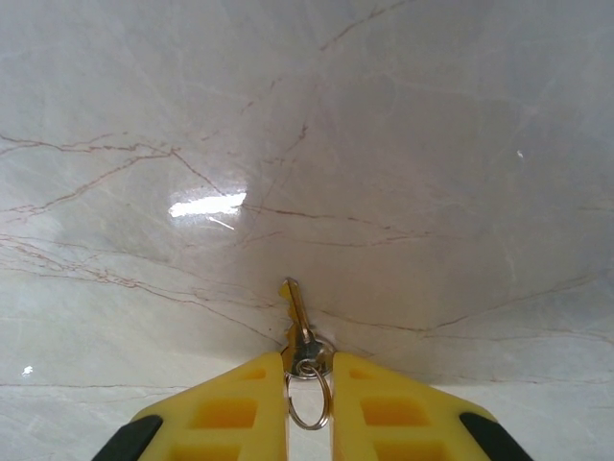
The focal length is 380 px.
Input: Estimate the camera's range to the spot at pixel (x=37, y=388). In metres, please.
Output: 0.121 m.
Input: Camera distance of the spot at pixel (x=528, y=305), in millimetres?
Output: 71 mm, roughly.
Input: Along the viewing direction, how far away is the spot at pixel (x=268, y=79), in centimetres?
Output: It's roughly 5.5 cm from the lens.
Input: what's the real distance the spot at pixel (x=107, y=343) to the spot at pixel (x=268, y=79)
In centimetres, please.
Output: About 8.4 cm.
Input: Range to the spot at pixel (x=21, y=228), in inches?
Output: Somewhere near 3.2 in.
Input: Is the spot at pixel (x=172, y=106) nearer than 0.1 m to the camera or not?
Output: yes
